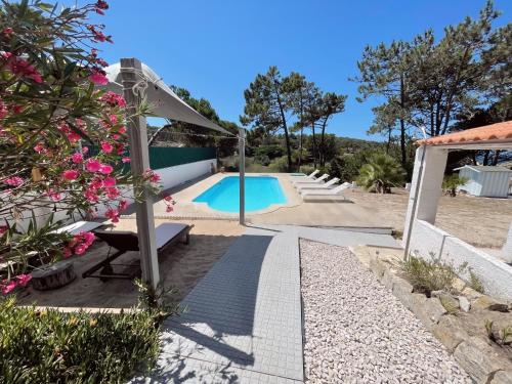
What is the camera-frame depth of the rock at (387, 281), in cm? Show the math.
Edges: (387, 270), (387, 288)
Actual size parallel to the image plane ≈ 29.9 cm
Size in the image = 288 − 270 = 18 px
Focal length ≈ 240 px
Distance = focal length × actual size / size in the image = 240 × 29.9 / 18 = 398.7 cm
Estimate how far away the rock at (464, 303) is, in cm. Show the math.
Edges: (464, 296), (464, 311)
Actual size parallel to the image plane ≈ 18.9 cm
Size in the image = 311 − 296 = 15 px
Distance = focal length × actual size / size in the image = 240 × 18.9 / 15 = 302.4 cm
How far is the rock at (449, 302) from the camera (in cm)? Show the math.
Edges: (442, 293), (457, 313)
Actual size parallel to the image plane ≈ 31.5 cm
Size in the image = √((457 − 442)² + (313 − 293)²) = 25 px
Distance = focal length × actual size / size in the image = 240 × 31.5 / 25 = 302.4 cm
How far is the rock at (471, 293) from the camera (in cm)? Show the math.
Edges: (464, 288), (481, 297)
Actual size parallel to the image plane ≈ 28.3 cm
Size in the image = √((481 − 464)² + (297 − 288)²) = 19 px
Distance = focal length × actual size / size in the image = 240 × 28.3 / 19 = 357.5 cm
